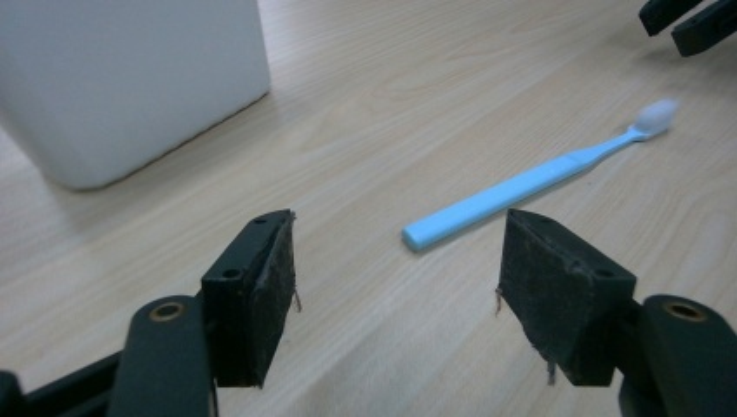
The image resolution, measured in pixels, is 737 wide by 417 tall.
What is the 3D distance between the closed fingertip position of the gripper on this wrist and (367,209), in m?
0.07

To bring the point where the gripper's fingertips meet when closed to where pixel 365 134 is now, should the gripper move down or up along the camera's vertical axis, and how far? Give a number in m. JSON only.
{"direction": "up", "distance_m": 0.051}

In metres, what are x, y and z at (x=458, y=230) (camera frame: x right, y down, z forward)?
(0.041, 0.010, 0.168)

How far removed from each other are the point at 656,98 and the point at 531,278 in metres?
0.27

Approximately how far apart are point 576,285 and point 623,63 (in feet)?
1.06

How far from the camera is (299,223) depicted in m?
0.17

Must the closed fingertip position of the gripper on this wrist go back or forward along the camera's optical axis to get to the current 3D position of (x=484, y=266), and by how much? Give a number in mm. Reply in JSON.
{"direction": "forward", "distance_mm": 41}

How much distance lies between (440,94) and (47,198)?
9.50 inches

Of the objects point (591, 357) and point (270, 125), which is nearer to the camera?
point (591, 357)

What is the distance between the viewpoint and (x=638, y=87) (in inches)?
11.14

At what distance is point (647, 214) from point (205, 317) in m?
0.20

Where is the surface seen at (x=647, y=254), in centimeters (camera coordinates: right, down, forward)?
(11.9, 2.0, 15.8)

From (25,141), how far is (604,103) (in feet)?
1.12

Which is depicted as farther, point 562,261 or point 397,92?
point 397,92

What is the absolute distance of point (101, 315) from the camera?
142mm

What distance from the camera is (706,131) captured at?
23.6 cm

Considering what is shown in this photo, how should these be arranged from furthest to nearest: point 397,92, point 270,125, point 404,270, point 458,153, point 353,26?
point 353,26 → point 397,92 → point 270,125 → point 458,153 → point 404,270

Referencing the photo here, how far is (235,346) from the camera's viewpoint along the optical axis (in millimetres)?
69

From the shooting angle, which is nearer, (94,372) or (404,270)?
(94,372)

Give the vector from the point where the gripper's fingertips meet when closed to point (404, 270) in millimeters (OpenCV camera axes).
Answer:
(4, 19, 40)

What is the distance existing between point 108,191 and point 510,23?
1.261 feet

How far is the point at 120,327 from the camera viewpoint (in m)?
0.14

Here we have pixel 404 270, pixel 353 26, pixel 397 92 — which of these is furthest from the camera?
pixel 353 26

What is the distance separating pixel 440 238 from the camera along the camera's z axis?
0.16 m

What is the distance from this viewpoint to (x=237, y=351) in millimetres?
69

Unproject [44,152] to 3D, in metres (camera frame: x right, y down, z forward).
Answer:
(-0.153, -0.026, 0.177)

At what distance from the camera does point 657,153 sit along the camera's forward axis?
217 millimetres
